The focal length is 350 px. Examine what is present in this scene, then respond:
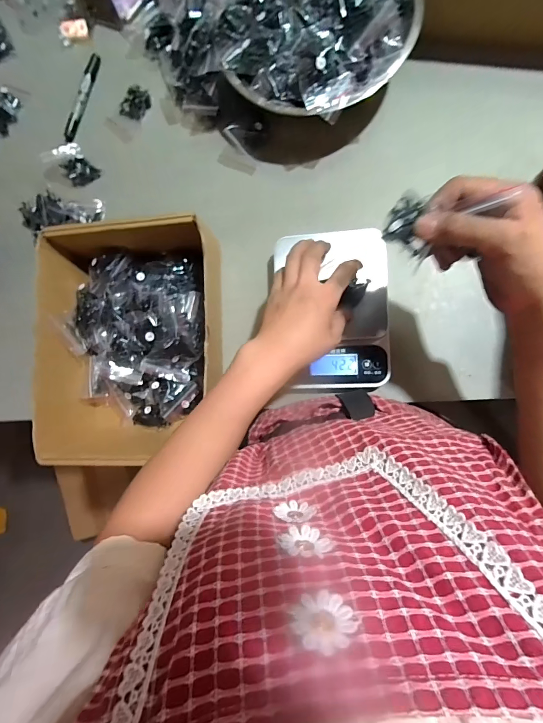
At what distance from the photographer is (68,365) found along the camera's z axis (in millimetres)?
471

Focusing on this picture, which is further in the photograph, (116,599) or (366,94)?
(366,94)

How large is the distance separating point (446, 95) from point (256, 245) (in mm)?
311

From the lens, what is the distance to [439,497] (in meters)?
0.207

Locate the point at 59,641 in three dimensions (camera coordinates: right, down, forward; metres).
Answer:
(-0.119, 0.158, 0.197)

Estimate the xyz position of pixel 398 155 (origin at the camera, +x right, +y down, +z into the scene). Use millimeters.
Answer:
(181, -293, 497)

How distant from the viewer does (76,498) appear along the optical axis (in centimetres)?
109.5

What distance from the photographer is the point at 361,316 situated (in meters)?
0.441

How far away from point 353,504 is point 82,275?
454mm

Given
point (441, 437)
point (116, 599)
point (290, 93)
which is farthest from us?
point (290, 93)

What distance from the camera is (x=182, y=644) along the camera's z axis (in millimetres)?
154

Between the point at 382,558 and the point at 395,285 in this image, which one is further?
the point at 395,285

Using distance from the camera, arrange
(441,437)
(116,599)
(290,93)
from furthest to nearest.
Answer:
(290,93)
(441,437)
(116,599)

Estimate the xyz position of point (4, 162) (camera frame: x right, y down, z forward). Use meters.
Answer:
(-0.433, -0.323, 0.568)

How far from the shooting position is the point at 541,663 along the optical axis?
13.9 centimetres

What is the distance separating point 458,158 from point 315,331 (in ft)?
1.164

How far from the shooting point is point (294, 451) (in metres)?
0.298

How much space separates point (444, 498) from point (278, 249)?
1.159ft

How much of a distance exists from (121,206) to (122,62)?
22.1 centimetres

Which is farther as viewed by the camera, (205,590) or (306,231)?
(306,231)

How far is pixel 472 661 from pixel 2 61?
2.944 ft

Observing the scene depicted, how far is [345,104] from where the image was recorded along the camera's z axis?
42.1 cm

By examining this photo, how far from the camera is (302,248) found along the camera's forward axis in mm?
393
